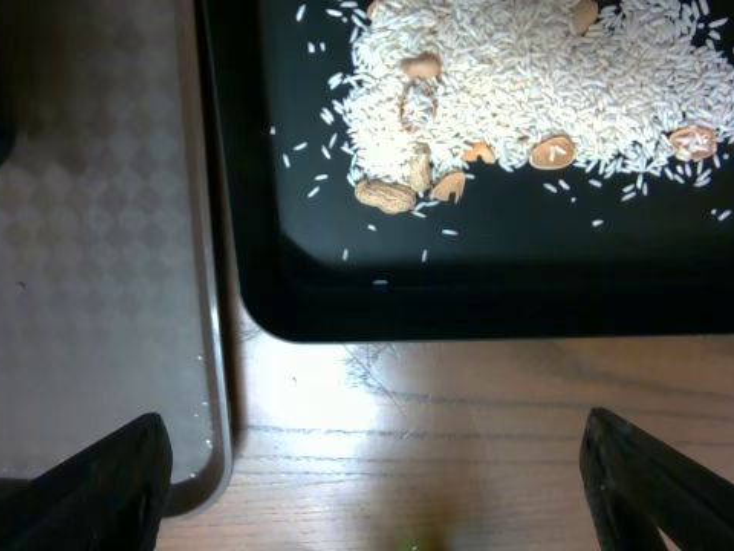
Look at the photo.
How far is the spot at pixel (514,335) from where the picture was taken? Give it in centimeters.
20.8cm

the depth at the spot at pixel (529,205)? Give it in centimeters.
22.6cm

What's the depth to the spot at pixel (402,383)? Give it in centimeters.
26.2cm

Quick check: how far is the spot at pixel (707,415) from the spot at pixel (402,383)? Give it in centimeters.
16.0cm

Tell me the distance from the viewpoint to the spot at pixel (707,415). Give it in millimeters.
258mm

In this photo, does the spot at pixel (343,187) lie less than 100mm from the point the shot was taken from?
no

